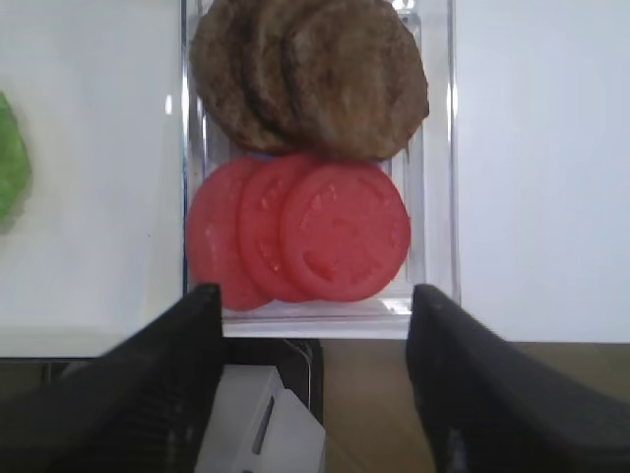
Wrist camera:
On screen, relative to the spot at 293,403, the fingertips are higher.
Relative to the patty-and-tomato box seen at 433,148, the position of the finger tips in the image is lower.
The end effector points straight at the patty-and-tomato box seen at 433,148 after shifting 73 mm right and 1 mm up.
